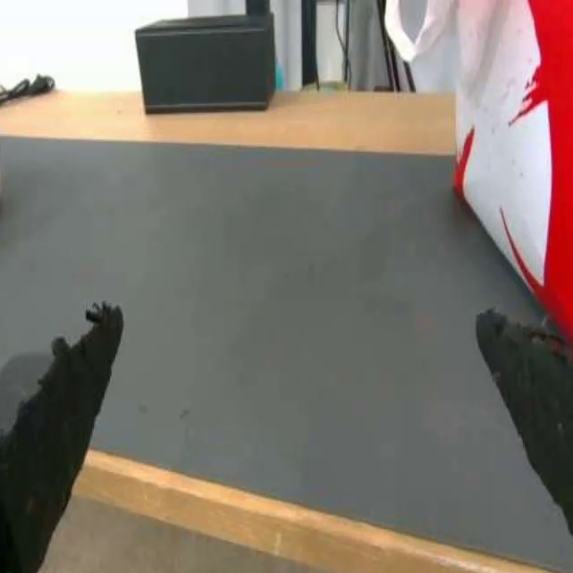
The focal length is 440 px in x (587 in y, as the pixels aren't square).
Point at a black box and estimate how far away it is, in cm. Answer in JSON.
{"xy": [201, 63], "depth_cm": 66.3}
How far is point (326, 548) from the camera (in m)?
0.201
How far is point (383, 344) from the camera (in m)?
0.281
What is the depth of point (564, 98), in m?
0.228
